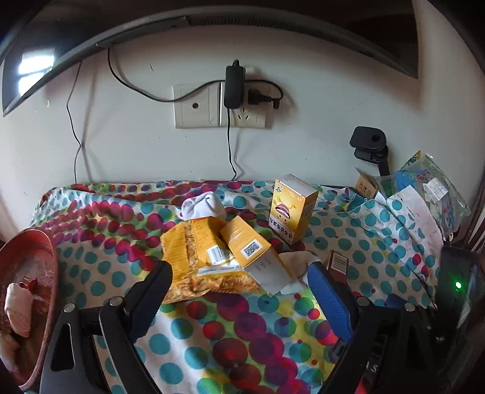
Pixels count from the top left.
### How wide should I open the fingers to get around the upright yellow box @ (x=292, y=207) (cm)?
5.7

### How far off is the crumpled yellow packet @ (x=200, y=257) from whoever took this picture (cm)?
18.6

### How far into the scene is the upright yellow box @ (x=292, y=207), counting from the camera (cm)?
22.6

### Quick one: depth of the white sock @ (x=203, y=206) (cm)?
25.1

